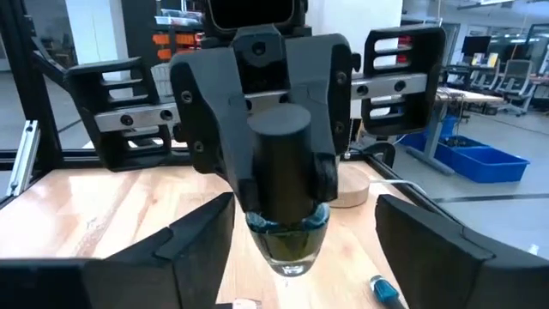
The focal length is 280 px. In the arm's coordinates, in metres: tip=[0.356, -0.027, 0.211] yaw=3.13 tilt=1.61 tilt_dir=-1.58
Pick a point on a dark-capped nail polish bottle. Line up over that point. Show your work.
Dark-capped nail polish bottle: pixel (287, 232)
Where the gripper would land: (303, 202)
Offset right in the picture ≈ -0.008 m
Offset up in the picture ≈ -0.028 m
Picture right, in the arm's axes = (cos(yaw), sin(yaw)) = (cos(3.13), sin(3.13)) = (-1.000, 0.012)
Picture up, in the arm's axes = (-sin(yaw), cos(yaw)) = (-0.012, -1.000)
Move = offset right × picture right + offset up × picture up = -0.008 × (-1.000, 0.012) + (-0.028) × (-0.012, -1.000) = (0.008, 0.028) m
Goal = tip + move = (0.356, -0.027) + (0.008, 0.028) = (0.364, 0.001) m
Length of the move = √(0.008² + 0.028²) = 0.029 m
Lined up already (within 0.02 m)? 0.029 ≥ 0.02, so no
